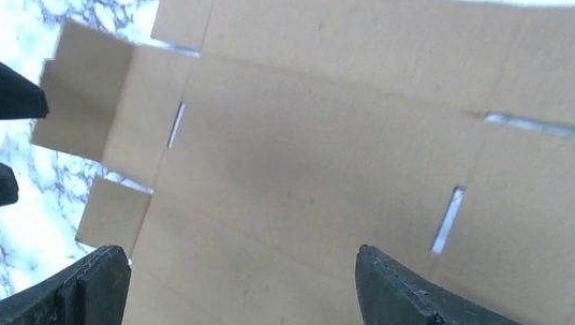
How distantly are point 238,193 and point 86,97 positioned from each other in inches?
5.81

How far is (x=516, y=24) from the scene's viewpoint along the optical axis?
20.6 centimetres

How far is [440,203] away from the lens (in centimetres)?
20.7

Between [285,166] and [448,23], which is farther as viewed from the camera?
[285,166]

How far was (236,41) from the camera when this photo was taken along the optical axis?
285 millimetres

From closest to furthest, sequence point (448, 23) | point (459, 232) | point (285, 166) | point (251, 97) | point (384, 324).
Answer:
point (384, 324)
point (459, 232)
point (448, 23)
point (285, 166)
point (251, 97)

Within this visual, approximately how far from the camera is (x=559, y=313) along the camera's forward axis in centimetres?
17.6

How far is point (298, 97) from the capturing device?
0.255m

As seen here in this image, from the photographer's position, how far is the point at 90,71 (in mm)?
328

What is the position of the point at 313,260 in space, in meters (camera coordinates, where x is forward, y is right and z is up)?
(0.231, 0.013, -0.049)

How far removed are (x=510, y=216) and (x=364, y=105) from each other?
8.3cm

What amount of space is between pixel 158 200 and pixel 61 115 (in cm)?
10.0

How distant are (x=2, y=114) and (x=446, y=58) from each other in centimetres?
20.0

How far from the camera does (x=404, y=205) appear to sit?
0.214 m

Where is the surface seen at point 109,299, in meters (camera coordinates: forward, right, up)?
(0.126, -0.050, -0.039)

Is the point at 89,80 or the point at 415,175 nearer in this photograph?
the point at 415,175

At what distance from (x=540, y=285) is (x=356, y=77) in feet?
0.406

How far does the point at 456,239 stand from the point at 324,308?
7.0 cm

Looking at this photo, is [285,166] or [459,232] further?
[285,166]

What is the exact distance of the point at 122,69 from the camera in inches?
13.17

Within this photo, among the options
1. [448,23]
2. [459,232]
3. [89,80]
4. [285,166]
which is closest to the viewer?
[459,232]

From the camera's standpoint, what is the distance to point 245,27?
0.283 metres

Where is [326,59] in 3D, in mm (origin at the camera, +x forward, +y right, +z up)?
(250, 20, 53)
